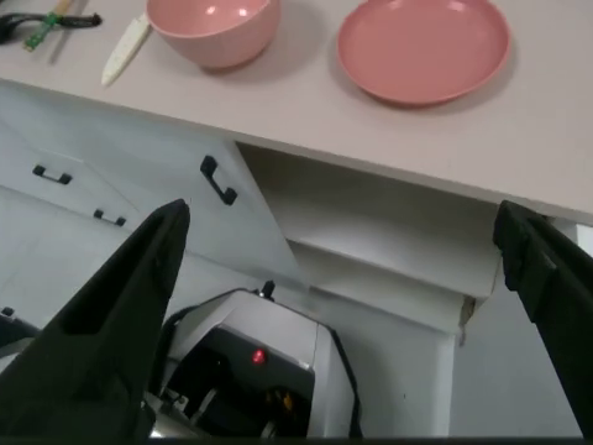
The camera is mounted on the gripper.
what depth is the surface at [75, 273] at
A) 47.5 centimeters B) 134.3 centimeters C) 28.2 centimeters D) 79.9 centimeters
B)
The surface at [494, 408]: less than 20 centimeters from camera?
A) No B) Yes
A)
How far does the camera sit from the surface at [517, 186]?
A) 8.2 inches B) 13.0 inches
B)
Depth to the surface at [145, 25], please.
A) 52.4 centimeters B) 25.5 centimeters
A)
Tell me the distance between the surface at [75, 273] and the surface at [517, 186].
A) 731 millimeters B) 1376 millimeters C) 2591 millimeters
B)
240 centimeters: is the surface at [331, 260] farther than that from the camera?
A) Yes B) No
B)
